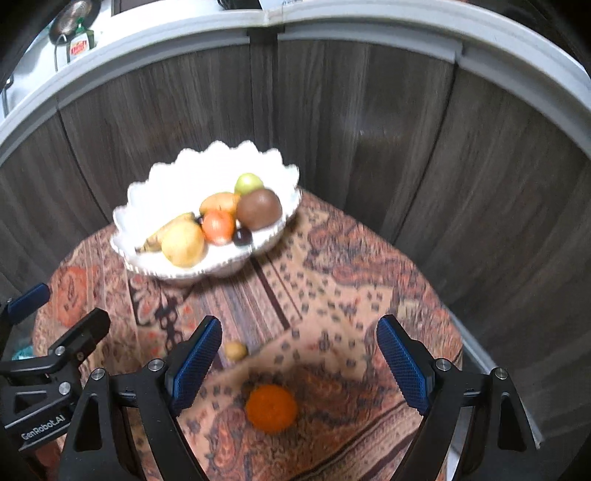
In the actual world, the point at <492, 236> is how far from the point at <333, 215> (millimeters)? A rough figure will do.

about 234 mm

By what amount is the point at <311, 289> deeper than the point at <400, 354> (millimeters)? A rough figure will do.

about 185 mm

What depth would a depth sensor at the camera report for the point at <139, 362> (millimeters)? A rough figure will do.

about 199 mm

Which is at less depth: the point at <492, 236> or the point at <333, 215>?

the point at <492, 236>

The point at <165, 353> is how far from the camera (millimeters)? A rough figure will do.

about 213 mm

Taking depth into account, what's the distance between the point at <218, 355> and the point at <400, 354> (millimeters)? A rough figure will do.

about 201 mm

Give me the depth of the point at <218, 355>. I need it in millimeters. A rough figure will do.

about 219 mm

